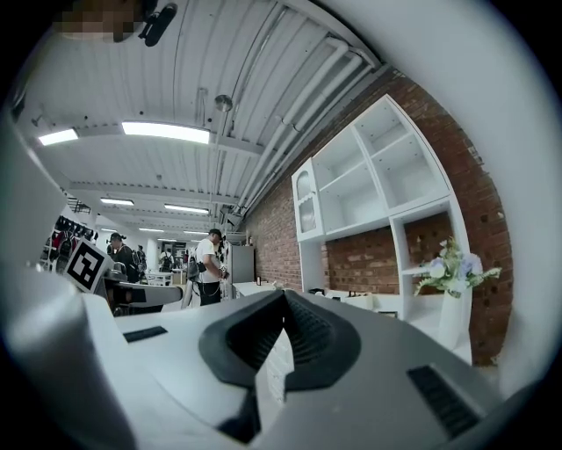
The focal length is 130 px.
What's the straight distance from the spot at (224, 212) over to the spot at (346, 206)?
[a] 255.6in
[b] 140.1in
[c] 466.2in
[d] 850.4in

[b] 140.1in

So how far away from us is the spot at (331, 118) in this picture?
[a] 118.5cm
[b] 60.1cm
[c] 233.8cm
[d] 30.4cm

[a] 118.5cm

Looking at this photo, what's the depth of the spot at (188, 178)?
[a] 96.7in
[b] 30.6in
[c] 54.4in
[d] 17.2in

[a] 96.7in

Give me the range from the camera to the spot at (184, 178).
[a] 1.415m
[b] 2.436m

[b] 2.436m

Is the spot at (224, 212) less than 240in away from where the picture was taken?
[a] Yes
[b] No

[a] Yes

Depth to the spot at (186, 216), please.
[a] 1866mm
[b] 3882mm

[b] 3882mm

